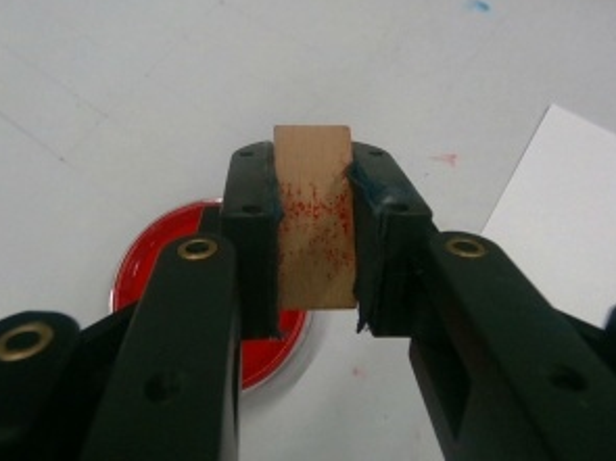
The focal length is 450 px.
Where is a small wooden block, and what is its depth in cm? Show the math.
Pixel: (312, 147)
Edges: (312, 127), (317, 306)
Apparent size = sqrt((317 - 312)**2 + (306 - 127)**2) = 179 px
Real size ~ 4.0 cm
Distance = focal length * real size / apparent size = 450 * 4.0 / 179 = 10.1 cm
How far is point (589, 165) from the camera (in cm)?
19.9
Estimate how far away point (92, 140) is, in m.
0.22
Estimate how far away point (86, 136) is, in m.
0.22
